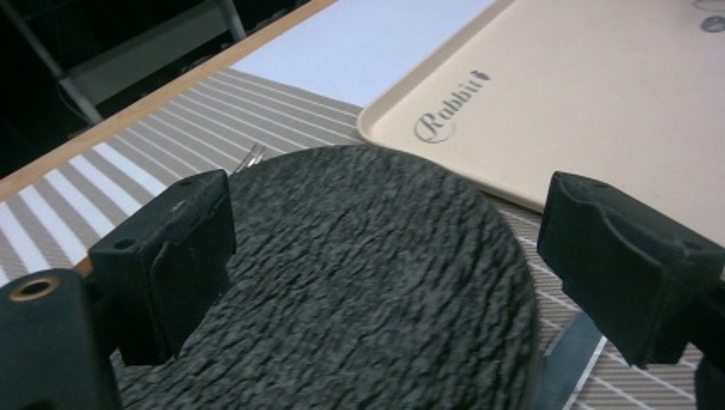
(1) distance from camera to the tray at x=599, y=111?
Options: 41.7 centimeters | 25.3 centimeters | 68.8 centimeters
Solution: 25.3 centimeters
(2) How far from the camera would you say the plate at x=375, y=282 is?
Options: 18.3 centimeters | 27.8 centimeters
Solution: 18.3 centimeters
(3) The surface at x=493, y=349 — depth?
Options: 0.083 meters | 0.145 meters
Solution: 0.145 meters
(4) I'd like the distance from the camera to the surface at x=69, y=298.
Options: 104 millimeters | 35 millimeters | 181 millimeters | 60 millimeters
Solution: 60 millimeters
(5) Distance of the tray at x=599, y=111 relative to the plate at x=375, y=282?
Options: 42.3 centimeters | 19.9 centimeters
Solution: 19.9 centimeters
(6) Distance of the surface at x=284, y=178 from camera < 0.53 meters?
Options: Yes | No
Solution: Yes
